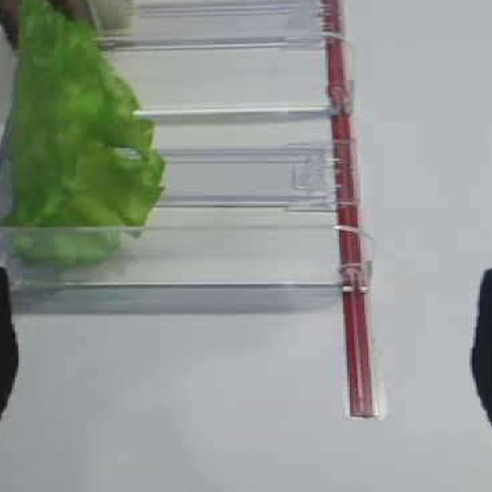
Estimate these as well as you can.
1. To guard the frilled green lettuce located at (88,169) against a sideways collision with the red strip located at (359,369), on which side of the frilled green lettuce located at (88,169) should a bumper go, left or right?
Right.
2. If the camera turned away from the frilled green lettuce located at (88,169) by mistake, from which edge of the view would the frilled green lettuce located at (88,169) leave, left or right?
Left.
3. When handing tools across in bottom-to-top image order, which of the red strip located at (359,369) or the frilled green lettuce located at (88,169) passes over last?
The frilled green lettuce.
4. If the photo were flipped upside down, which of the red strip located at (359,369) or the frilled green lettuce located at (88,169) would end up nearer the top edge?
The red strip.
